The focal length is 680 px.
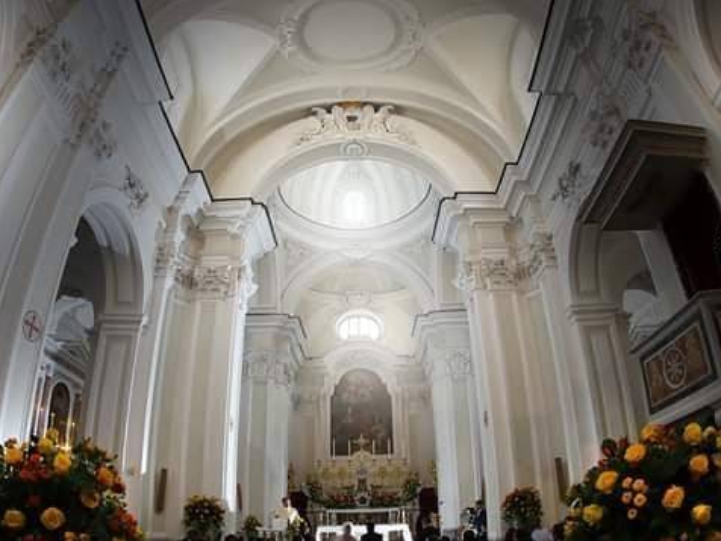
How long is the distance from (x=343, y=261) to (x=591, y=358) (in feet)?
35.9

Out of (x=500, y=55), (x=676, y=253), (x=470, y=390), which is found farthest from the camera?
(x=470, y=390)

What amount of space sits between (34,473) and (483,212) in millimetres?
10563

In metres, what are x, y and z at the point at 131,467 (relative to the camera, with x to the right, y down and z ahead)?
(-3.27, 2.80, 9.60)

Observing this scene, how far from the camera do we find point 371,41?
12.3 m

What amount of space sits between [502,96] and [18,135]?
884 cm

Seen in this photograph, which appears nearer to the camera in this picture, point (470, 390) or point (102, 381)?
point (102, 381)

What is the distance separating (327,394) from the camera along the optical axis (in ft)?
77.2

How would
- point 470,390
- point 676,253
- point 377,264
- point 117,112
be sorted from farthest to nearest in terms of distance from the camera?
point 377,264
point 470,390
point 117,112
point 676,253

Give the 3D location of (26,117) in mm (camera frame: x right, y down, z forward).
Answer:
(-3330, -1526, 6674)

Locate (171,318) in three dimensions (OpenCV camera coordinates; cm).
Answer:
(-330, 85, 1179)

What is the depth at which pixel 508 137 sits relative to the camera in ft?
41.7

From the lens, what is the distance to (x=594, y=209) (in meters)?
7.10

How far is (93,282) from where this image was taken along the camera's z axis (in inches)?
422

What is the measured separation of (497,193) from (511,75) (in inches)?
85.8

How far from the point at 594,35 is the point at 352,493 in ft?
54.7

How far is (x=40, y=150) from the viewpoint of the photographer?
7051 mm

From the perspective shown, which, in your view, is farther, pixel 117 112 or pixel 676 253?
pixel 117 112

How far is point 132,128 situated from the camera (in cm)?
947

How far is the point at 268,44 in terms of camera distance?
12081mm

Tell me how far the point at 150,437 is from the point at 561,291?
6.85 meters

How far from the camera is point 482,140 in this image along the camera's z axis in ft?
44.3

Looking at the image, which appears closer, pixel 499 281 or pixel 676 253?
pixel 676 253
